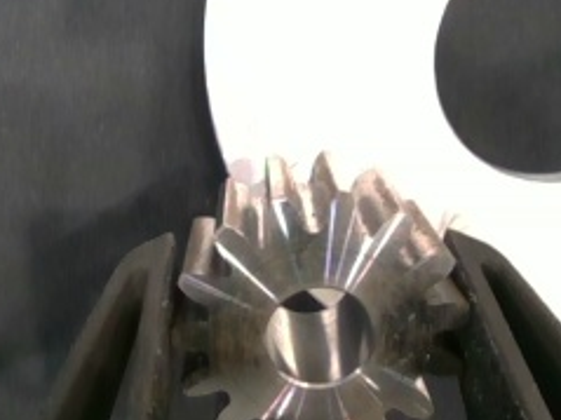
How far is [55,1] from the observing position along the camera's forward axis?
0.154m

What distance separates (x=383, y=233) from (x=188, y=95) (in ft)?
0.223

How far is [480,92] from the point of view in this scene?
0.519ft

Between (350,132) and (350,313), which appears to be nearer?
(350,313)

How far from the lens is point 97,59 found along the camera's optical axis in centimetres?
15.7

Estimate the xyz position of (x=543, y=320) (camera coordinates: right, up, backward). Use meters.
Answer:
(0.033, -0.014, -0.097)

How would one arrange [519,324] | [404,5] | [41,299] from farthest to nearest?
[41,299], [404,5], [519,324]

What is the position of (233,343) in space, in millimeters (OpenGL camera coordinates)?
(-7, -19, -106)

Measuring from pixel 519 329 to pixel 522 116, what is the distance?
0.071 meters

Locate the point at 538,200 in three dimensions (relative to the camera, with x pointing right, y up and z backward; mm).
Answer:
(52, 1, -159)

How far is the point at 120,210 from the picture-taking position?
0.165 m

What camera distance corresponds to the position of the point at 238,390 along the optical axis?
10.8 centimetres

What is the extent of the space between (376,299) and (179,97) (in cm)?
7.3

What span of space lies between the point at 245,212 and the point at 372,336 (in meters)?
0.025

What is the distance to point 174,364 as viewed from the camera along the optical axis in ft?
0.362

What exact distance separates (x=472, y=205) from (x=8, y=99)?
3.87 inches

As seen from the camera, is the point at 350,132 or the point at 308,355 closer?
the point at 308,355

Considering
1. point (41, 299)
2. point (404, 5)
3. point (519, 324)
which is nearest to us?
point (519, 324)

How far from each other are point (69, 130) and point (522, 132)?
9.3 centimetres

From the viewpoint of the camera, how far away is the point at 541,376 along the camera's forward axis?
9.5cm

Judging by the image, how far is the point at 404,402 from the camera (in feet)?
0.355

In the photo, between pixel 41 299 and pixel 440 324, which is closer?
pixel 440 324

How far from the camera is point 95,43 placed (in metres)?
0.156
